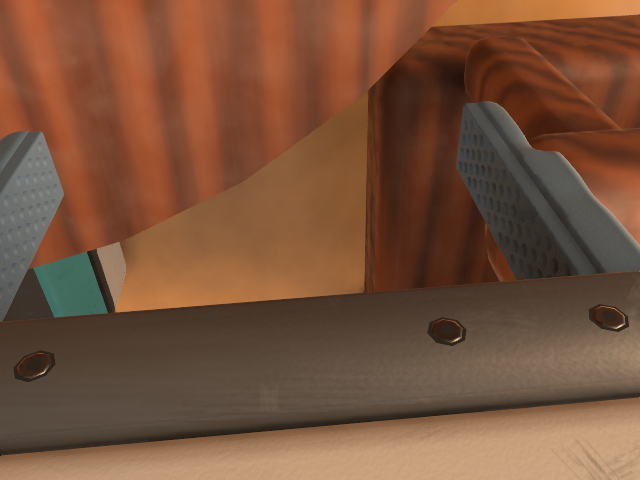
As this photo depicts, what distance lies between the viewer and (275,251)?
3.978ft

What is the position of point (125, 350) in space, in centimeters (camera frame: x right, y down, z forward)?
(-2.4, 1.4, 7.2)

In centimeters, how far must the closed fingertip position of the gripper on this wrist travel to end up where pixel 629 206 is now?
22.9

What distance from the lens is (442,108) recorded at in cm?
58.8

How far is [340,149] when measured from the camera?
1082 mm

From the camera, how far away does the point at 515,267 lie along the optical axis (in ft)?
0.425

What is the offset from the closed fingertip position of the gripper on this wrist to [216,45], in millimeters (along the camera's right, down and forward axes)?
(-60, -118, 271)

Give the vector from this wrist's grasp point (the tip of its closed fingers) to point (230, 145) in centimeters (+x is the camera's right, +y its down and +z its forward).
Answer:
(-5.7, -5.3, 32.1)

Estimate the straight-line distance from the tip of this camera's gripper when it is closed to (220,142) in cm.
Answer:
33.0

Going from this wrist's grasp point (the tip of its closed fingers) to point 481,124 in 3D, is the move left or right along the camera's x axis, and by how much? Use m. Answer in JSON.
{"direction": "right", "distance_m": 0.057}

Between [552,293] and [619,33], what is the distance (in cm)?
64.6

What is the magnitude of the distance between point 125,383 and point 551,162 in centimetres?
10.2

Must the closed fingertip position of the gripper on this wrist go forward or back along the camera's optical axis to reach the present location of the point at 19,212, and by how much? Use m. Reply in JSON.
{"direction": "back", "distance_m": 0.025}

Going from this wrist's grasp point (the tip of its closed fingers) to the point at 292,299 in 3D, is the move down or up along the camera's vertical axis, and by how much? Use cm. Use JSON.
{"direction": "down", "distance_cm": 3.3}

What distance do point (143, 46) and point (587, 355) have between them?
1.387ft

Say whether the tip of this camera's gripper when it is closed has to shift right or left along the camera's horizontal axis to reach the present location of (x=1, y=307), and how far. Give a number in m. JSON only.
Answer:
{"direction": "left", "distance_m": 0.051}

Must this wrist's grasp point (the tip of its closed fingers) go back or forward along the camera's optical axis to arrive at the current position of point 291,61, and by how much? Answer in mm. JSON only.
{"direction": "forward", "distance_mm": 283}

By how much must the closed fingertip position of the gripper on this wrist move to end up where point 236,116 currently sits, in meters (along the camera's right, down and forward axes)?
(-0.050, -0.073, 0.306)

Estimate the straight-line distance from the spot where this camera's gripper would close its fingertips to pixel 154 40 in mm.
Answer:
309

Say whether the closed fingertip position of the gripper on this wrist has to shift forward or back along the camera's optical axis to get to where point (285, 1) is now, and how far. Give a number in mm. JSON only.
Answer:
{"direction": "forward", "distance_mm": 257}
